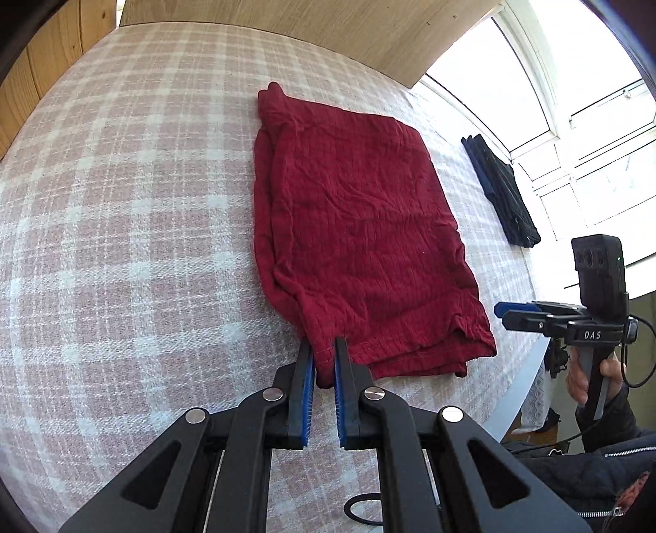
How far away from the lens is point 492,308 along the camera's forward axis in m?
0.285

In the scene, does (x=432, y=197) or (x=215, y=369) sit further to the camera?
(x=432, y=197)

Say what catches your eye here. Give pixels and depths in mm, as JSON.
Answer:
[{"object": "dark navy folded garment", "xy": [500, 193], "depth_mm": 402}, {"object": "pink plaid cloth", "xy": [123, 246], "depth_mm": 100}, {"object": "dark red garment", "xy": [361, 230], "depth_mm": 166}]

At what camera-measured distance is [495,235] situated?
0.365 m

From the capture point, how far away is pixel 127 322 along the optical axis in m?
0.094

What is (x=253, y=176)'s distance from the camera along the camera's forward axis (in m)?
0.152

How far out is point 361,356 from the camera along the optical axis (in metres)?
0.144

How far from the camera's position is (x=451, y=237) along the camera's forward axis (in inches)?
7.93

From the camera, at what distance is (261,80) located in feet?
0.600

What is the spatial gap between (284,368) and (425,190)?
0.207m

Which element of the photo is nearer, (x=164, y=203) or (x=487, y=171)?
(x=164, y=203)

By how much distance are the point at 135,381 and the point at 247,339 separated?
0.064m

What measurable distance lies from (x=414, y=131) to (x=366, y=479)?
12.68 inches

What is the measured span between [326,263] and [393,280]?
0.052 metres

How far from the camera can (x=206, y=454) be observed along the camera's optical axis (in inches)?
2.09

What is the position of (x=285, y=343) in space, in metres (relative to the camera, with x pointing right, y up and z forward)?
(-0.022, -0.036, 0.135)

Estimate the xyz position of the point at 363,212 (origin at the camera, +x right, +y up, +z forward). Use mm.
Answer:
(27, 46, 171)
